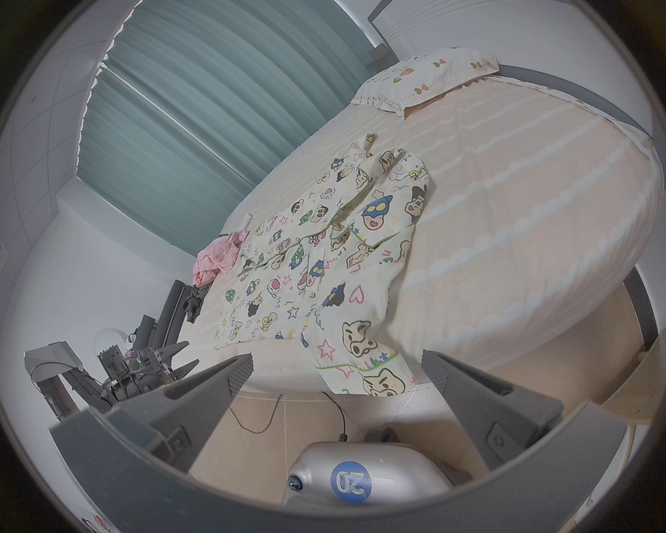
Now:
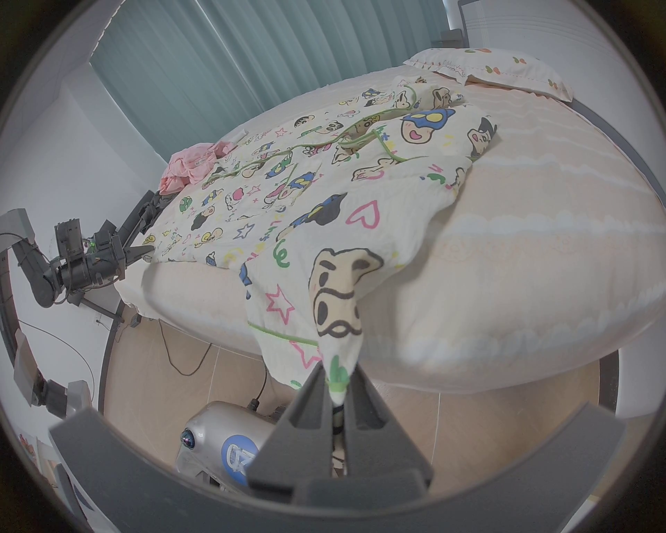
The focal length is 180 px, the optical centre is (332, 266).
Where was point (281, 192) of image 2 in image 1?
[306, 280]
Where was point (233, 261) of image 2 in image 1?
[294, 333]
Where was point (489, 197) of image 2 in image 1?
[426, 251]
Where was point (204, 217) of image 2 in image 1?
[255, 305]
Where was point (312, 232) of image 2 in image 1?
[334, 310]
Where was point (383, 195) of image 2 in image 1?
[363, 281]
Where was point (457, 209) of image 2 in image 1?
[408, 268]
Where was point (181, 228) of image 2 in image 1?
[238, 316]
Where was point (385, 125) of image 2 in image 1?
[354, 221]
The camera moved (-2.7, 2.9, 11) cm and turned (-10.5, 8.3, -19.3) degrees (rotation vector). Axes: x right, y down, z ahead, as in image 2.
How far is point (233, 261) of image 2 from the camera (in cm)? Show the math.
Match in image 1: (294, 333)
Lens distortion: too large to triangulate
Depth ~ 15.1 cm
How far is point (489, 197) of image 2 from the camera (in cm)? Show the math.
Match in image 1: (426, 251)
Lens distortion: too large to triangulate
Depth ~ 10.1 cm
